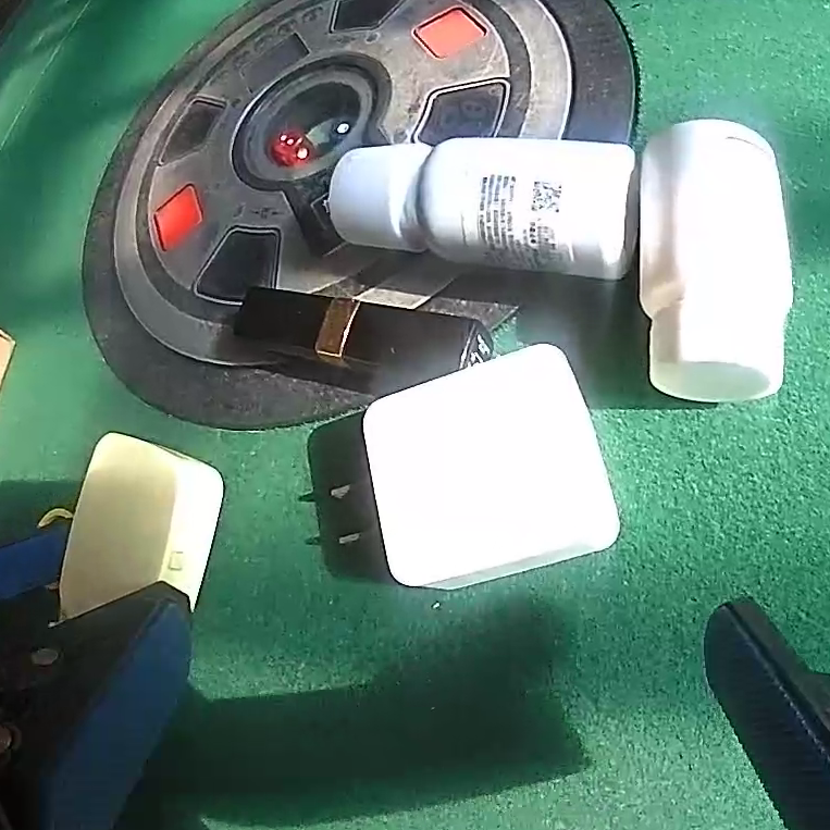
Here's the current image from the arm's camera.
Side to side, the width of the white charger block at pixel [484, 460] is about 5.1cm.
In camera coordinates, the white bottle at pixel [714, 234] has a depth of 13.0cm.
